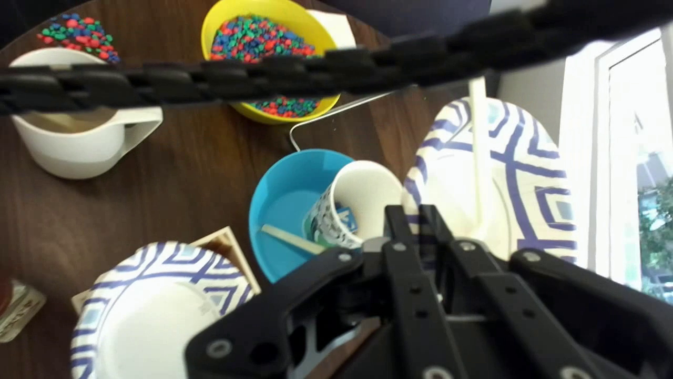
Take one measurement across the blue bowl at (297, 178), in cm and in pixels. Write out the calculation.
Physical span ~ 14.4 cm
Opposite edges: (263, 272), (314, 149)
Apparent span = sqrt((314 - 263)**2 + (272 - 149)**2) = 133 px
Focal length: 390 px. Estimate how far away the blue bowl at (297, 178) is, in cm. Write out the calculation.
Distance = focal length * physical span / apparent span = 390 * 14.4 / 133 = 42.2 cm
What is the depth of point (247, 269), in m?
0.414
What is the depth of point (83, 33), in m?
0.426
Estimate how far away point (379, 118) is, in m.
0.588
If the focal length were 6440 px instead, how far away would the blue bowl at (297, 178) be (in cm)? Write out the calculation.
Distance = focal length * physical span / apparent span = 6440 * 14.4 / 133 = 697.3 cm
